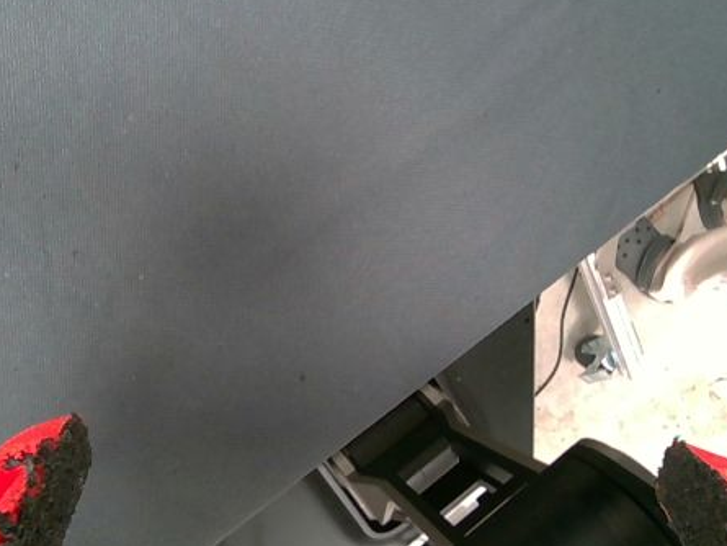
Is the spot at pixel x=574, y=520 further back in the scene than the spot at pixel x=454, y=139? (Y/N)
Y.

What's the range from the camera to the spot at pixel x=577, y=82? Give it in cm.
19.5

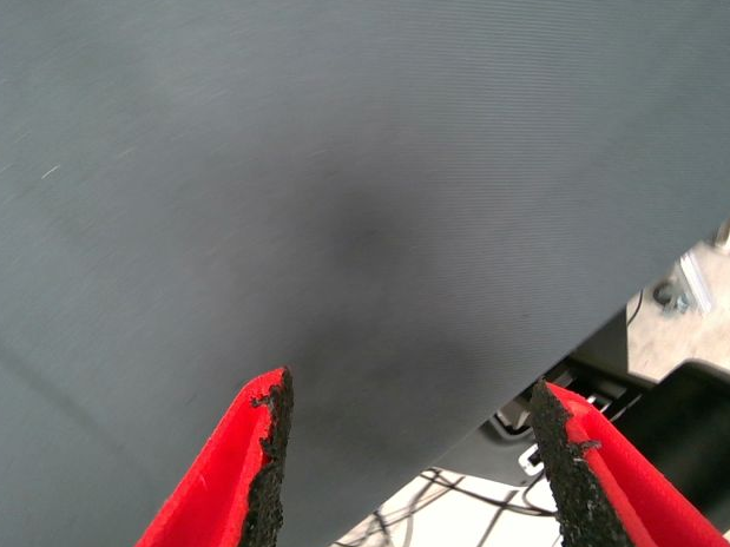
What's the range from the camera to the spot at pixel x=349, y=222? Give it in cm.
15.3

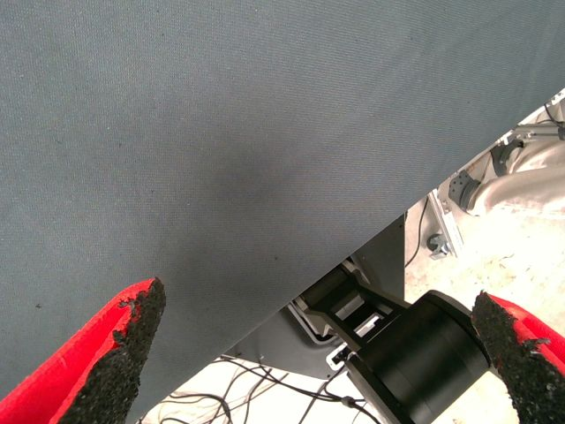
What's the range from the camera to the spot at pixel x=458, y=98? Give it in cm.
19.4

